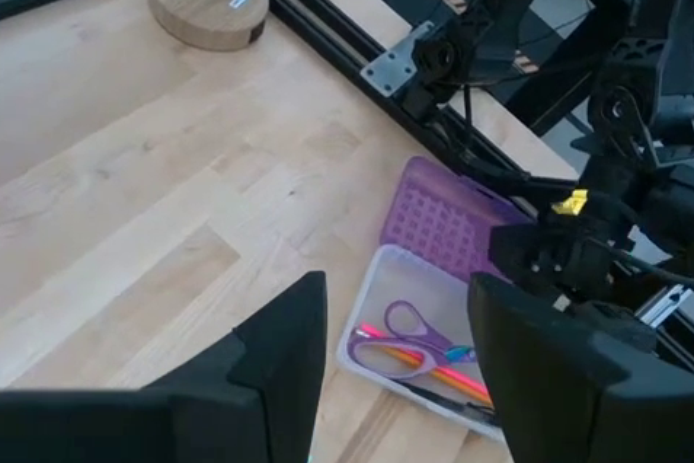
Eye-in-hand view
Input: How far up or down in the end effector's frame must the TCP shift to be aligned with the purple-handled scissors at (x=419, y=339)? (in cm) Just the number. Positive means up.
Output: -23.1
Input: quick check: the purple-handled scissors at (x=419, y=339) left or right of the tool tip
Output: right
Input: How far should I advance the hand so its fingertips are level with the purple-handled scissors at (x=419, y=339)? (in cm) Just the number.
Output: 31.1
